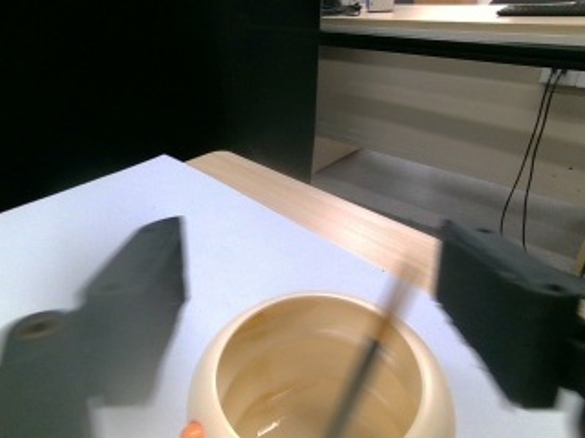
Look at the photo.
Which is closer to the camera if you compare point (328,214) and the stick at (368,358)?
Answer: The stick at (368,358)
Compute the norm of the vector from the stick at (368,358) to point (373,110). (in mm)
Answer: 1456 millimeters
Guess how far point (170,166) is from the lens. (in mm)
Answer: 550 millimeters
